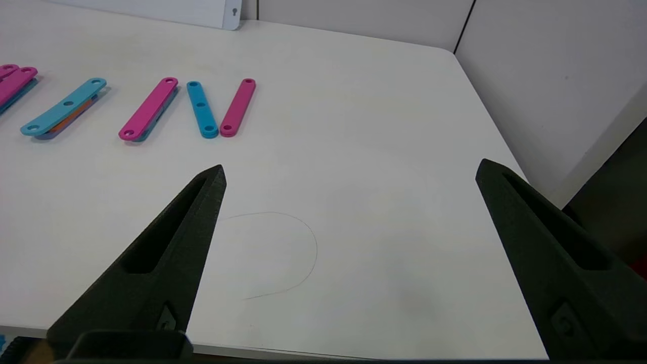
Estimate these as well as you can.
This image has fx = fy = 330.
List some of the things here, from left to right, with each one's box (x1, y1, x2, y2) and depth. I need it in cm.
blue plastic strip: [21, 78, 107, 136]; 31.7 cm
pink plastic strip: [119, 77, 178, 141]; 34.1 cm
blue plastic strip: [187, 81, 218, 139]; 35.9 cm
pink plastic strip: [220, 78, 256, 137]; 36.3 cm

